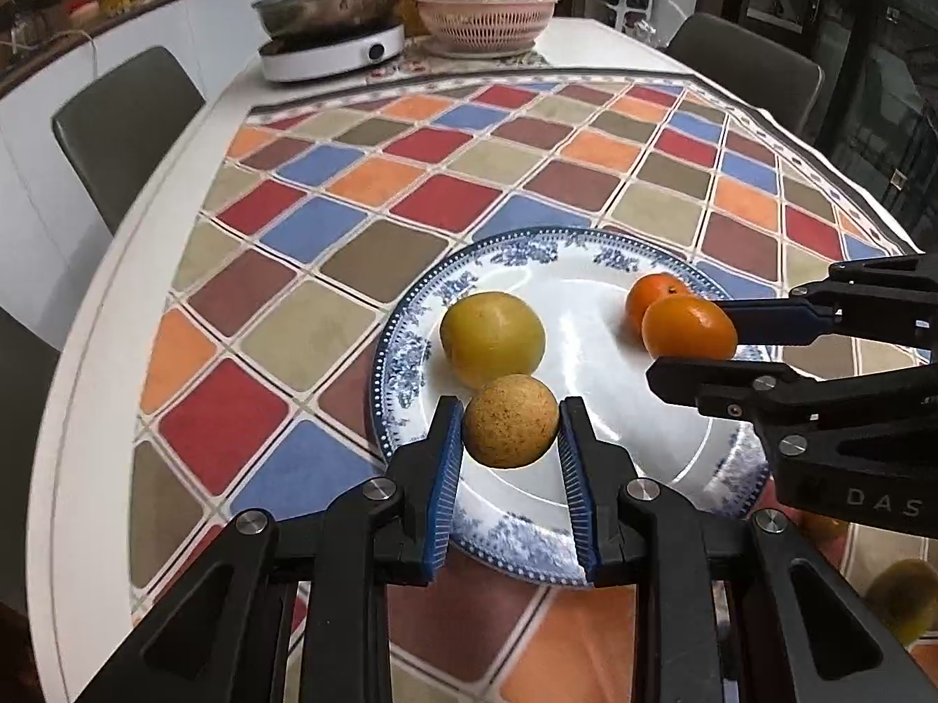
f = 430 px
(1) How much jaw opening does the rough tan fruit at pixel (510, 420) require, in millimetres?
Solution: Around 24 millimetres, I'd say.
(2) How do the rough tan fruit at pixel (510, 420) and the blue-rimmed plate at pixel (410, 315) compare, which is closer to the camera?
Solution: The rough tan fruit is in front.
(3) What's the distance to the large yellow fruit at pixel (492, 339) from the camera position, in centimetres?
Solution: The camera is 18.7 centimetres from the large yellow fruit at pixel (492, 339).
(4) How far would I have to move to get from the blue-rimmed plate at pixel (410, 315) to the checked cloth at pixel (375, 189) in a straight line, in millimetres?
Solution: It comes to 159 millimetres.
